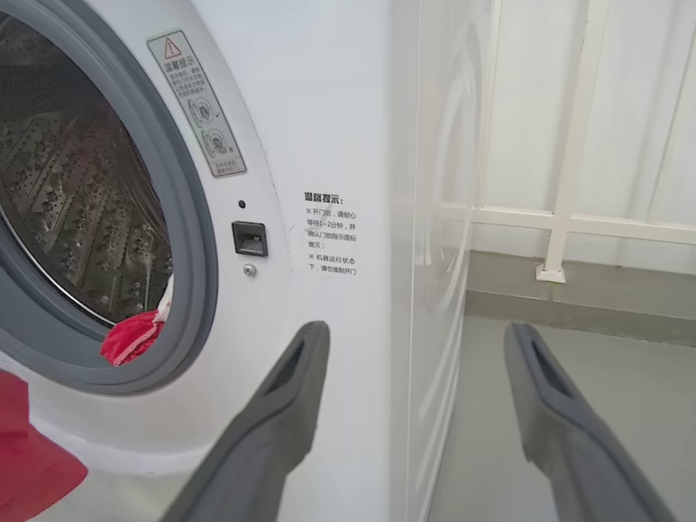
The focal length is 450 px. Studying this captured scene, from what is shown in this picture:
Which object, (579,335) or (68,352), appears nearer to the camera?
(68,352)

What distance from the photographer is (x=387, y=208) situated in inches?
9.27

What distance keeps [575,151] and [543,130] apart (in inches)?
5.15

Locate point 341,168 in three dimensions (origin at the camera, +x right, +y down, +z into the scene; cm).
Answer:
(-0.3, -4.8, 23.6)

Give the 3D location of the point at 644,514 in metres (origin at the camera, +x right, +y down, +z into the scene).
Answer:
(0.041, 0.035, 0.053)

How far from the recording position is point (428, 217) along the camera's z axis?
1.066 ft

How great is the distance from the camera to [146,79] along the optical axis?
0.930 feet

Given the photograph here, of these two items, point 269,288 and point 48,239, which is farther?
point 48,239

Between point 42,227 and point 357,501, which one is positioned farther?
point 42,227

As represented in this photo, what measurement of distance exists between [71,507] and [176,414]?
22.7 centimetres

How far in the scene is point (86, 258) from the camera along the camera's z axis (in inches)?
26.11

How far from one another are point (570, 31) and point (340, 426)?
1.14 meters

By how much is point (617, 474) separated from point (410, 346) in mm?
255

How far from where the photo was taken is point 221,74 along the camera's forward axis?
0.853 ft

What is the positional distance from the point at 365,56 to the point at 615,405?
33.40 inches

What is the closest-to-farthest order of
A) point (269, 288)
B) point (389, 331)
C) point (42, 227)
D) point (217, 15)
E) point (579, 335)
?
point (217, 15)
point (389, 331)
point (269, 288)
point (42, 227)
point (579, 335)

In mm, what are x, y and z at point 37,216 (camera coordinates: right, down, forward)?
(-400, -55, 619)

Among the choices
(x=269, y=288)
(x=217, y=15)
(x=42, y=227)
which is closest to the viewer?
(x=217, y=15)

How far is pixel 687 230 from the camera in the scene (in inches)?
39.11

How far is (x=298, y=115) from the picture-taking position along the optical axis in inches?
9.20

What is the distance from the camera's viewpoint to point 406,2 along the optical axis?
0.695 feet

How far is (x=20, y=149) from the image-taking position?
0.59 m

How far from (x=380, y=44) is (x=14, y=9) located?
237 millimetres
